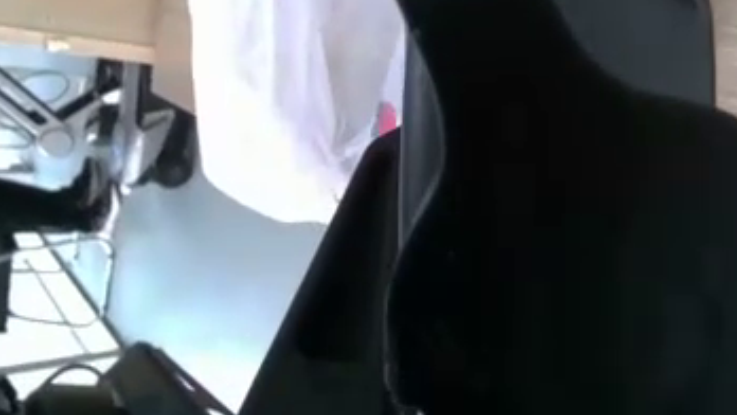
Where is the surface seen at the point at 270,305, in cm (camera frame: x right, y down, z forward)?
(-26.0, 26.8, 196.3)

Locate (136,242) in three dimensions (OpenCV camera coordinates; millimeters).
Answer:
(-856, 129, 2755)

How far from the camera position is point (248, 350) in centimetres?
205.5

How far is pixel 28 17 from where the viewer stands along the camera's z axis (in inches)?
32.41

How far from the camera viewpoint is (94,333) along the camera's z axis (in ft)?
9.61

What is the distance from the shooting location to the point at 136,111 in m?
2.13

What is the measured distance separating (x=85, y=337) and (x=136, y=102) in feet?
3.93

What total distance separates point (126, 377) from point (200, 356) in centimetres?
171.3

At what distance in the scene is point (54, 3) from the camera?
0.83m

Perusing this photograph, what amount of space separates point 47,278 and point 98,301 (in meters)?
0.26

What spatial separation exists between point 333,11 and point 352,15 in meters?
0.03

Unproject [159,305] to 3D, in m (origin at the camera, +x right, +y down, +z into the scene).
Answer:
(-0.720, 0.345, 2.574)

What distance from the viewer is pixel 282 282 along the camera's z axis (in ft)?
6.28

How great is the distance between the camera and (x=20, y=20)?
2.694 ft

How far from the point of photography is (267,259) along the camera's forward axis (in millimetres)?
1973

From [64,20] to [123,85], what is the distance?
1.43 metres

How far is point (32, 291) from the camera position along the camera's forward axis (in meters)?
3.02
